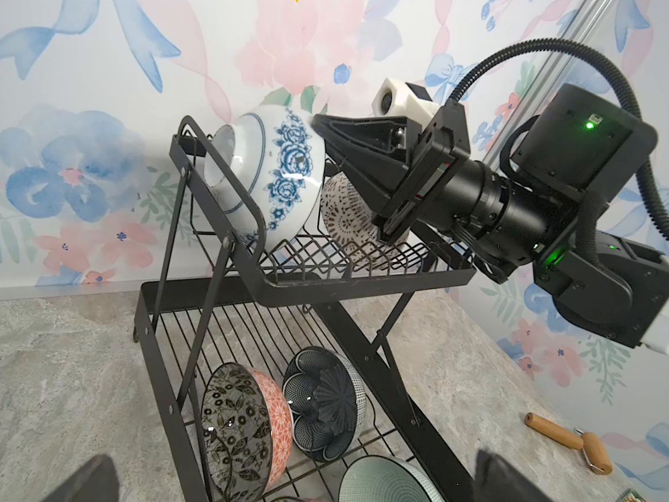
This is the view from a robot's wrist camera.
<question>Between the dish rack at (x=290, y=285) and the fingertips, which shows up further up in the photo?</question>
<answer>The dish rack at (x=290, y=285).</answer>
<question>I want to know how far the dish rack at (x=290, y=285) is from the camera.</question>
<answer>9.4 inches.</answer>
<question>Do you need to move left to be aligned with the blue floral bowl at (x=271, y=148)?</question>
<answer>Yes.</answer>
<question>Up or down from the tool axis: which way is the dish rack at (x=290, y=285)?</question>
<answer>Down.</answer>
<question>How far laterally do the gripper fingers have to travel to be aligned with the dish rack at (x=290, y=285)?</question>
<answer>Left: 0.2 inches.</answer>
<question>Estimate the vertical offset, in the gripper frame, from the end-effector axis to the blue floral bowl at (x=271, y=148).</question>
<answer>Up: 1.2 inches.</answer>
